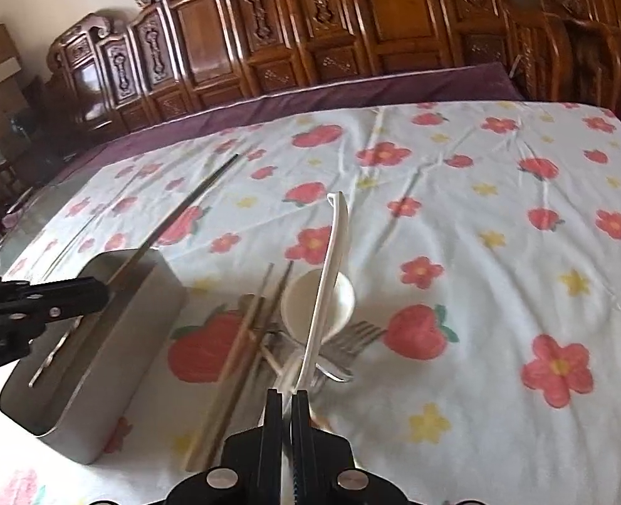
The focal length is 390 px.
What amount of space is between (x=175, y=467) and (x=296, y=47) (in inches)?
50.29

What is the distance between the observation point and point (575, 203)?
0.325m

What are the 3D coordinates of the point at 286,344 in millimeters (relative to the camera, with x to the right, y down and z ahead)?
(-18, 70, 290)

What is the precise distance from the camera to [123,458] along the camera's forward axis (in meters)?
0.242

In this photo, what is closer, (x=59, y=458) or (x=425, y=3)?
(x=59, y=458)

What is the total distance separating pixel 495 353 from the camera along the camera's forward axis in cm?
23.6

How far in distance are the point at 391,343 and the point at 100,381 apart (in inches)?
8.84

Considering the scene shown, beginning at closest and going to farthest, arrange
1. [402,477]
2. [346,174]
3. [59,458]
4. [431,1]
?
[402,477] < [59,458] < [346,174] < [431,1]

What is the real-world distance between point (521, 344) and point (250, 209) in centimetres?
33.4

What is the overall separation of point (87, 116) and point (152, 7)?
27.11 inches

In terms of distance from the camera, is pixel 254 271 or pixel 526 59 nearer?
pixel 254 271

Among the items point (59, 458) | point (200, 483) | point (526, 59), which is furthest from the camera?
point (526, 59)

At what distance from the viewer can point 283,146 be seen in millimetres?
582

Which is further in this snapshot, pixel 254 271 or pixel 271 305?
pixel 254 271

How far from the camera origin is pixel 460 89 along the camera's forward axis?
2.900ft

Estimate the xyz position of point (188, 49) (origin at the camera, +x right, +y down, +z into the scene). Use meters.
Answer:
(-0.452, -0.807, 1.304)

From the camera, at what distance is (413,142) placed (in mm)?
486

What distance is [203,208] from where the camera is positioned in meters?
0.501

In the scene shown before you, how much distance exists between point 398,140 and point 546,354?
35.6 cm

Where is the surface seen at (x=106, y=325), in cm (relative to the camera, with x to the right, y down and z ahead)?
(-22.1, 7.4, 37.2)

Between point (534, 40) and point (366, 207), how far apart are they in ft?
2.143

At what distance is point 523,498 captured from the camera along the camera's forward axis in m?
0.159

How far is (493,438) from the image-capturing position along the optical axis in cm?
19.2
